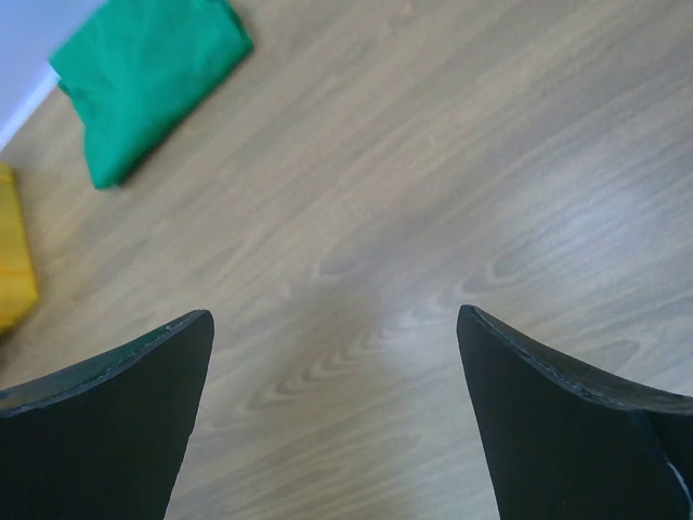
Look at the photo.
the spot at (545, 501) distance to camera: 85 mm
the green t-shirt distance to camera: 426 mm
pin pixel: Pin not found
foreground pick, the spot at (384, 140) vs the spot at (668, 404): The spot at (668, 404)
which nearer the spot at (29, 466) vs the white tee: Can't see any white tee
